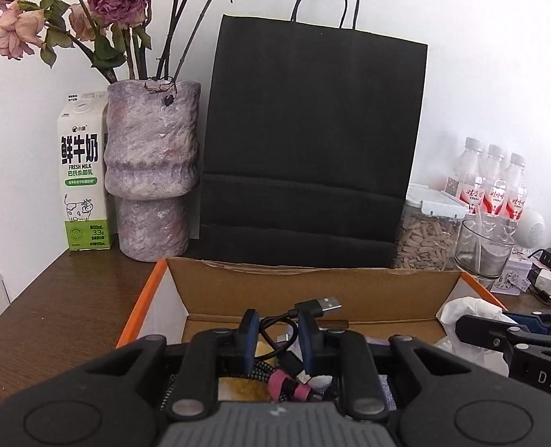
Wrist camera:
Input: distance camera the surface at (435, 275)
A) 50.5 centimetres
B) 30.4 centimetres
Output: B)
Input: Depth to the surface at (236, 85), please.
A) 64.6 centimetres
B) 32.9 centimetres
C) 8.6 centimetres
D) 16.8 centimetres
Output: B)
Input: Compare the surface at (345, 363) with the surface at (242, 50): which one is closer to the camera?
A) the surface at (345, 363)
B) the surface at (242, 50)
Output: A)
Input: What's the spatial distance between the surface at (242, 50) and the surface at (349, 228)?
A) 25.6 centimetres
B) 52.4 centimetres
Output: A)
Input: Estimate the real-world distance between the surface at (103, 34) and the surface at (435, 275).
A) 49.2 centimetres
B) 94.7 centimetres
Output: A)
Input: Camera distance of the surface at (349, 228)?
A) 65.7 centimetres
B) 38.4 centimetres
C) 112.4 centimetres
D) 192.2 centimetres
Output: B)
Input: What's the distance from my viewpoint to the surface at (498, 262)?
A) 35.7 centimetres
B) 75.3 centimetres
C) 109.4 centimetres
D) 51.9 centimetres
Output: A)
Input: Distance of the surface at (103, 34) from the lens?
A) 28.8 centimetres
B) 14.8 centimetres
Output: A)
